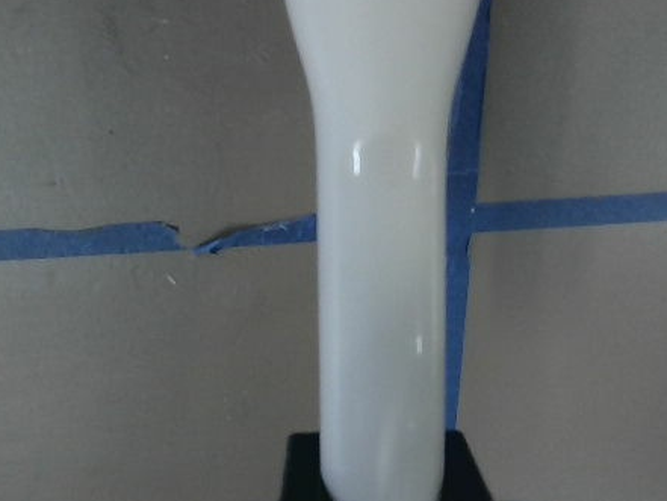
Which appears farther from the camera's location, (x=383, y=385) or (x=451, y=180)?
(x=451, y=180)

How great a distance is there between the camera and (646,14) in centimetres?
18.4

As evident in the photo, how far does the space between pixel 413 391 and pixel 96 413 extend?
0.14 m

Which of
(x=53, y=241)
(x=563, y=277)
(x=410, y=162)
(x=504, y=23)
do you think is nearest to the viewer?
(x=410, y=162)

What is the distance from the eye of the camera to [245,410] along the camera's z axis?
9.49 inches

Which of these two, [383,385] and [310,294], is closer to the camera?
[383,385]

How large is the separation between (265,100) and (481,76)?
2.32 inches

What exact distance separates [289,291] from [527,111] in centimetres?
8.9

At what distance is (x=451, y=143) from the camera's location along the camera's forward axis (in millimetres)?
198

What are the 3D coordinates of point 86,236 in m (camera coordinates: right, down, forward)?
(-0.072, -0.004, 0.203)

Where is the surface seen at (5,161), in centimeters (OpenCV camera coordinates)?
(-9.0, -2.4, 18.9)

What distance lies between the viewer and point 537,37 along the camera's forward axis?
18.4 cm

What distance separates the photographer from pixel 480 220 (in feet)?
0.69

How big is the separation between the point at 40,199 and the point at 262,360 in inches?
3.37

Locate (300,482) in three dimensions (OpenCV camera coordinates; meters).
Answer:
(-0.006, 0.044, 0.136)

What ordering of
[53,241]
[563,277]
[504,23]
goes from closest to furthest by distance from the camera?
[504,23] < [53,241] < [563,277]

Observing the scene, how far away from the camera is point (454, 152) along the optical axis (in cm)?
19.9

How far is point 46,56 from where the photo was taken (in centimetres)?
17.6

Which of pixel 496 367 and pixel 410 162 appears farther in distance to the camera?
pixel 496 367

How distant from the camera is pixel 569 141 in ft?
0.66

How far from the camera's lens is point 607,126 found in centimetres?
19.9

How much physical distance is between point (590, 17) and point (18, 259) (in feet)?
0.57

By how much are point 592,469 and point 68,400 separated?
0.631 feet
